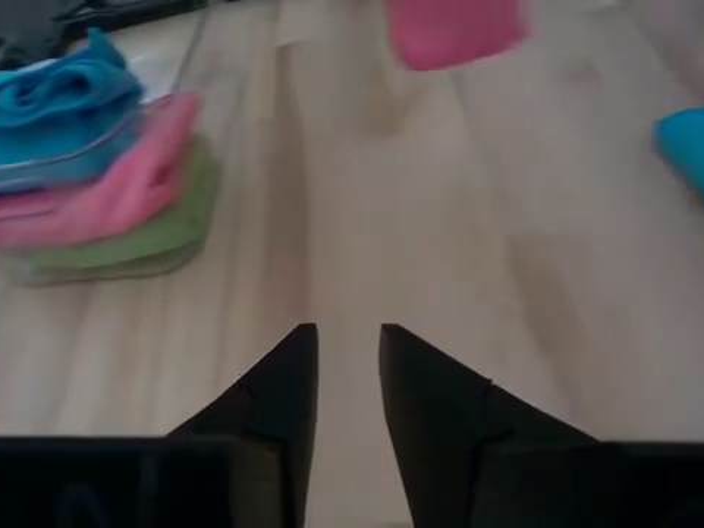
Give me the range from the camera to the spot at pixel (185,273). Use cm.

Roughly 29.0 cm.

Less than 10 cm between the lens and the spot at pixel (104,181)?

No

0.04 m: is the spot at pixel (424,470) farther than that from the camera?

Yes

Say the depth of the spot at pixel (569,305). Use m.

That's 0.242 m.

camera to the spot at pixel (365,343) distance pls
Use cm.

Somewhere near 24.5 cm.

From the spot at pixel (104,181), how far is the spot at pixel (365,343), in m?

About 0.166 m apart.

